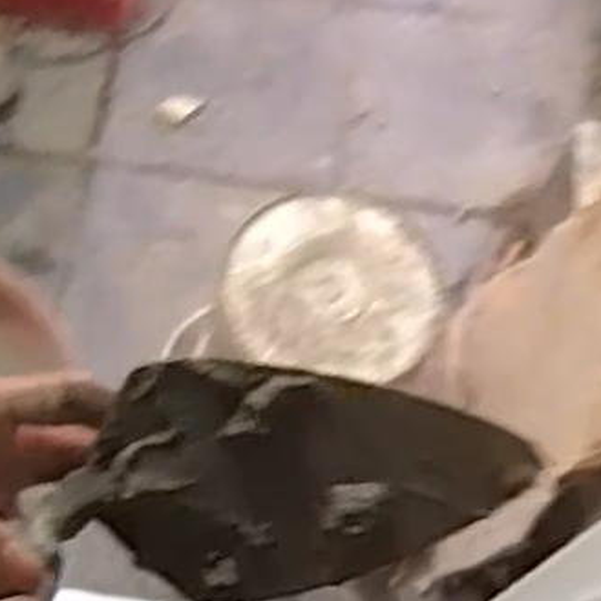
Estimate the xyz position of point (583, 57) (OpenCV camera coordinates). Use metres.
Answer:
(0.469, -0.407, 1.913)

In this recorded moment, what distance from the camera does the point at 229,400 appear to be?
345 millimetres

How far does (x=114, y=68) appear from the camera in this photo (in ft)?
5.904

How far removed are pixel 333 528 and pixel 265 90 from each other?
157.4 cm

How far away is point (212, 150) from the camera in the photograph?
71.68 inches

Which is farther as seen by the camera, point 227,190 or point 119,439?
point 227,190

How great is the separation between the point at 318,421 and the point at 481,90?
162.4 cm

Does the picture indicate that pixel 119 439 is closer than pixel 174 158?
Yes

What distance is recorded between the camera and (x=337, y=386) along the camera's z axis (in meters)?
0.339

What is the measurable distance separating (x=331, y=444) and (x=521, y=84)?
1.643 metres

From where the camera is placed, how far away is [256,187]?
172.8cm

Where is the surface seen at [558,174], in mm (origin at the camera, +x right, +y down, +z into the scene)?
(396, -196, 1773)

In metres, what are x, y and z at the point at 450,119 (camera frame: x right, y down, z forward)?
(0.245, -0.300, 1.870)

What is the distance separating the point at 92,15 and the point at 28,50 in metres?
0.122

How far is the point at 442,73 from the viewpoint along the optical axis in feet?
6.308

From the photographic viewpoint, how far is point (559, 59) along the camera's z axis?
75.42 inches

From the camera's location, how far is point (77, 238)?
173.4cm

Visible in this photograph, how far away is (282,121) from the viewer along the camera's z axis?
1.844 meters

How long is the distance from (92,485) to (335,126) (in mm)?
1545

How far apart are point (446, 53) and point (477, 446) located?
1.680m
